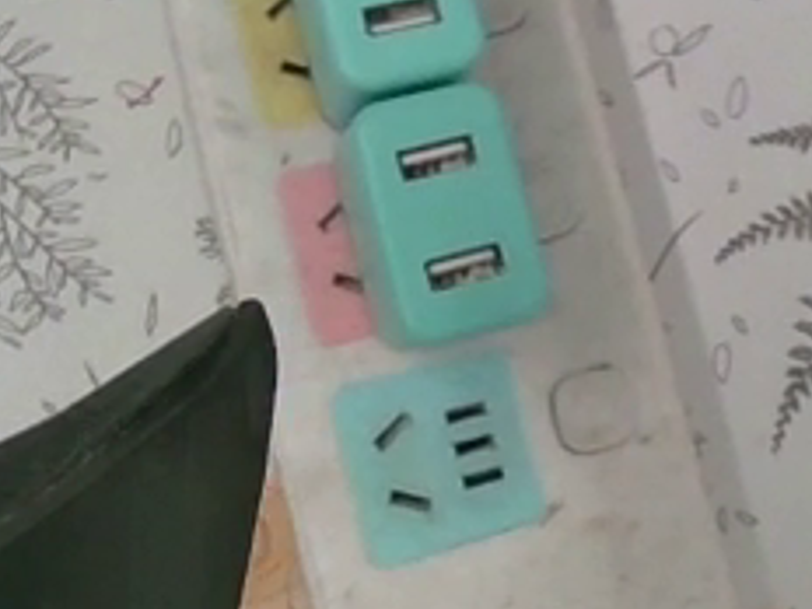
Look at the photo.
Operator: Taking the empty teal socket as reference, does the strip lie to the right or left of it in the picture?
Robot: right
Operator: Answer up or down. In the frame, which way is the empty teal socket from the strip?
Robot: up
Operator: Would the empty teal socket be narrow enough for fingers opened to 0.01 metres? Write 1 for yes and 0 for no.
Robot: 0
